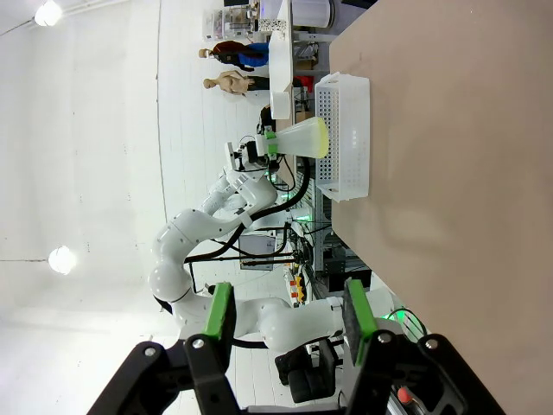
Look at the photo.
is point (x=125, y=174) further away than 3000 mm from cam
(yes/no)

yes

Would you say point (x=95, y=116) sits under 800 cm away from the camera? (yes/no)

yes

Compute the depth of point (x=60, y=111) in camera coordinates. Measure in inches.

approximately 139.2 in

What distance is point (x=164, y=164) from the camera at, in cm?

approximately 410.7 cm

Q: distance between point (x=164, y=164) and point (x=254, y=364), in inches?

approximately 111.7 in

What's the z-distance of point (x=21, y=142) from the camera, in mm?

approximately 3432 mm

